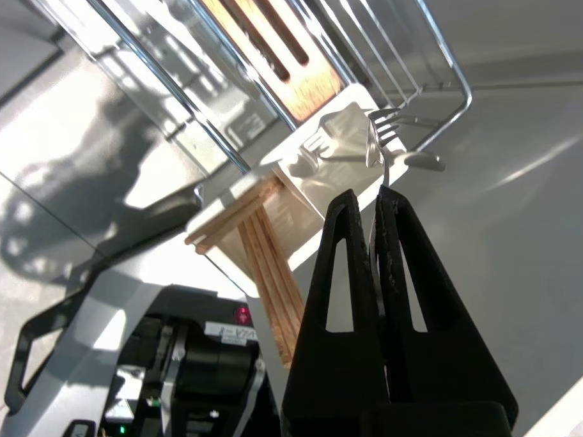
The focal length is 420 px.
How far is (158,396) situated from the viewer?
719 mm

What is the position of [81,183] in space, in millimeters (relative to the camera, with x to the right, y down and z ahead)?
(-381, -65, 804)

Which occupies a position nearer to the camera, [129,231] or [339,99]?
[339,99]

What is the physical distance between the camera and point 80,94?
0.761 m

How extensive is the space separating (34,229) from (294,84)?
2.329ft

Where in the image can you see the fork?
(378,138)

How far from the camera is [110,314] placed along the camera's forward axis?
2.066 feet

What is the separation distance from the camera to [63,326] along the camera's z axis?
64.1 centimetres

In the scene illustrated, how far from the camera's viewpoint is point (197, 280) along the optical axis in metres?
0.650

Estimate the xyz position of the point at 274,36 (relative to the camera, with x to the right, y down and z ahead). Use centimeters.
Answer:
(-1.0, -11.7, 27.1)

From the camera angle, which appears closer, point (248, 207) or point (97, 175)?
point (248, 207)

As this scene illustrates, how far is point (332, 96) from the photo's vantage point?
289 mm

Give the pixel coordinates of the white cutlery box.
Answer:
(335, 152)

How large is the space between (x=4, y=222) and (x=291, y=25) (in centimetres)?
74.1

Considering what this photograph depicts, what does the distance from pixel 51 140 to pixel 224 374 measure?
51.2 cm

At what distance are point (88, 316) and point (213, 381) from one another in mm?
242

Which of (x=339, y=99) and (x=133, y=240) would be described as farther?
(x=133, y=240)

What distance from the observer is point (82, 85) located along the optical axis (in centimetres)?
75.8

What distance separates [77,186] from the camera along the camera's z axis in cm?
80.4
